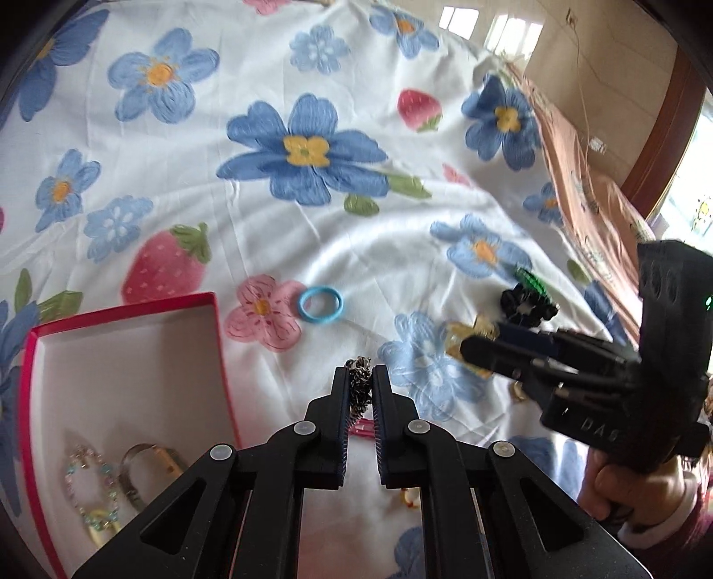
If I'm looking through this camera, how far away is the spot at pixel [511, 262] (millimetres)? About 370 mm
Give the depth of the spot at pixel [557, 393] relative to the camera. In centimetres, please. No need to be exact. About 9 cm
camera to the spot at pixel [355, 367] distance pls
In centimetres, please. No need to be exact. About 13 cm
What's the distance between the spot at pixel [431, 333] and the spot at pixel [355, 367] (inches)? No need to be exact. About 6 in
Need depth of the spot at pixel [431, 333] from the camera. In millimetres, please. About 261 mm
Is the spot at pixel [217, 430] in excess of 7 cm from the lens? Yes
